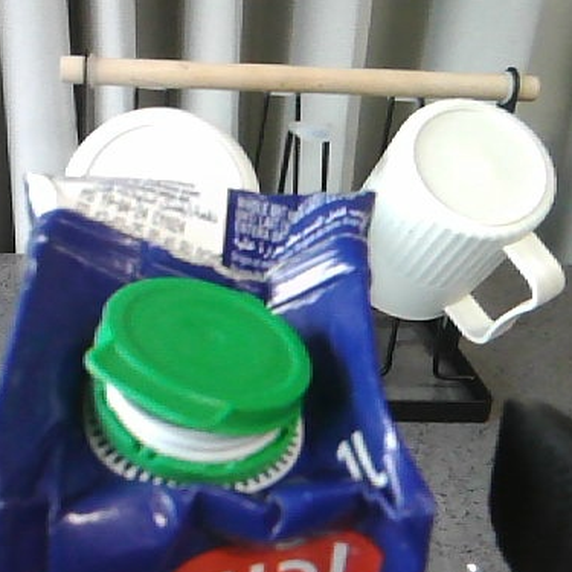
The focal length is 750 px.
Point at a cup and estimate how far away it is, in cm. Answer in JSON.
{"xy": [461, 183], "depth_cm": 33.6}
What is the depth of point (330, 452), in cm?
10.2
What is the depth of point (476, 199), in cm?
33.3
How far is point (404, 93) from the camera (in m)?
0.391
